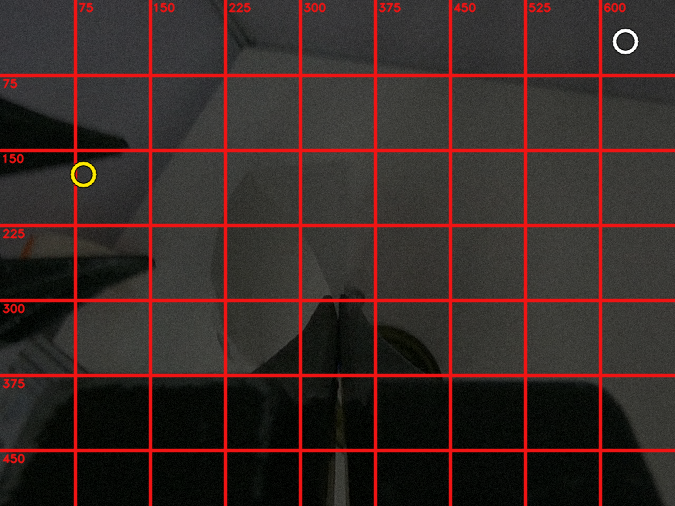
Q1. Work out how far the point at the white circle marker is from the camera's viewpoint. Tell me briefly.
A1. 52.0 centimeters.

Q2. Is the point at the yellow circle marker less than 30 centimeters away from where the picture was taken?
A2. No.

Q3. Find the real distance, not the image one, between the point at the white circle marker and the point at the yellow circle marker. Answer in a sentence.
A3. My estimate is 86.5 centimeters.

